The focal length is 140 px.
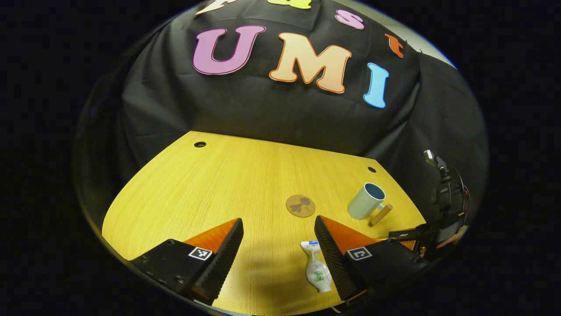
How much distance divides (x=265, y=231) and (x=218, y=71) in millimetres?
664

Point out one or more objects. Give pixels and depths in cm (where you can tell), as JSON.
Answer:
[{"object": "desk", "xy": [210, 184], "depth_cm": 35.0}, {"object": "paste tube", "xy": [317, 268]}]

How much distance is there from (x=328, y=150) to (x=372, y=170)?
281 mm

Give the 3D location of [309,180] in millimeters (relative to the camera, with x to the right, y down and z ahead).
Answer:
(98, 70, 460)

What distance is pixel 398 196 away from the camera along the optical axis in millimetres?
419

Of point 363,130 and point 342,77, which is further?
point 363,130

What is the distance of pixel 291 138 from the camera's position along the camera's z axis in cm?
67.7

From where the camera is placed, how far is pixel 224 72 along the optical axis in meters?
0.439

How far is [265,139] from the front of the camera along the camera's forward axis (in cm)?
66.6

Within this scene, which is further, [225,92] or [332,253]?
[225,92]

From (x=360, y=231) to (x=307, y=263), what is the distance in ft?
0.591

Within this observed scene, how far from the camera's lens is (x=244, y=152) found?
0.540 m

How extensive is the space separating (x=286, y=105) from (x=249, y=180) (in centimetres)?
40.4

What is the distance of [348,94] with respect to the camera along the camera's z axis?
0.550 meters

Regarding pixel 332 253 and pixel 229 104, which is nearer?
pixel 332 253

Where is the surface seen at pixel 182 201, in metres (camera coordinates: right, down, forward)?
(-0.241, 0.109, 0.272)

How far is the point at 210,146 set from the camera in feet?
1.726

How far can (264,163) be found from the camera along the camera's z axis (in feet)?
1.642
